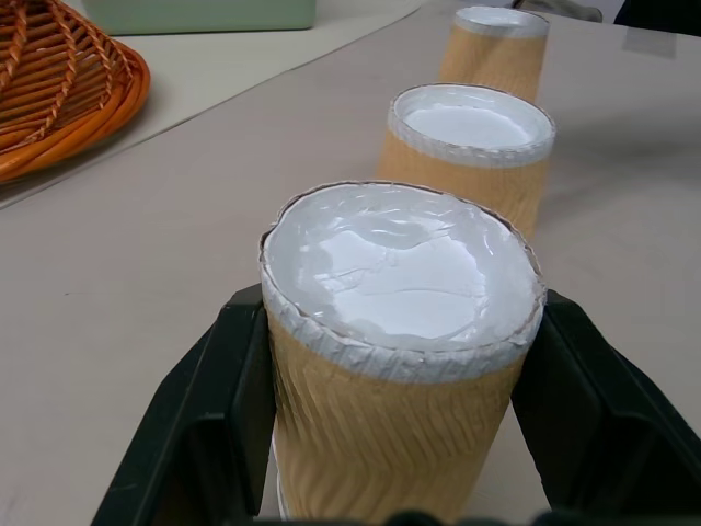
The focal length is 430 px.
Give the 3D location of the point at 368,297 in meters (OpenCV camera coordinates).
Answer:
(0.003, 0.006, 0.073)

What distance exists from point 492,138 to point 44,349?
0.176 metres

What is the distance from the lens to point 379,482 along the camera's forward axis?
0.073 m

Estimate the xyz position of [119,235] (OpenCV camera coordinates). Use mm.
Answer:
(-113, -14, 210)

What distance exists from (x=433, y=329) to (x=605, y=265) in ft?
0.601

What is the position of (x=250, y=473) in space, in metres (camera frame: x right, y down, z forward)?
(-0.015, 0.031, 0.064)

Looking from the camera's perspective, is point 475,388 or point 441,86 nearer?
point 475,388

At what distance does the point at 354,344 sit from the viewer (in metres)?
0.062

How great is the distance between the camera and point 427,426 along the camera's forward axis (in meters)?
0.066

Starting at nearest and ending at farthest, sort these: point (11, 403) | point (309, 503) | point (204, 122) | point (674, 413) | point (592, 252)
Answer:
point (674, 413) → point (309, 503) → point (11, 403) → point (592, 252) → point (204, 122)

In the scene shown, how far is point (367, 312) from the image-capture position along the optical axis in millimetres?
69

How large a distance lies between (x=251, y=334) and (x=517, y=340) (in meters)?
0.043

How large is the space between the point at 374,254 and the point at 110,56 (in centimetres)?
31.3

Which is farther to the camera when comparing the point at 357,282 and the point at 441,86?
the point at 441,86

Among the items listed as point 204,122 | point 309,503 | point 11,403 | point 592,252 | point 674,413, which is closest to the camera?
point 674,413

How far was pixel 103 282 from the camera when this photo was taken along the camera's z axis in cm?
18.6

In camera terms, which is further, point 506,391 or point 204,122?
point 204,122

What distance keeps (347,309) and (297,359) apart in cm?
1.1

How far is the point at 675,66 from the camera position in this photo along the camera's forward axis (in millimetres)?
457

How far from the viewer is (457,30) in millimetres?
240

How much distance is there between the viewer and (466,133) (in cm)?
13.7

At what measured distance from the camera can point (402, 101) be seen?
0.150 metres

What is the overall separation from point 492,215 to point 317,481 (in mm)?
63
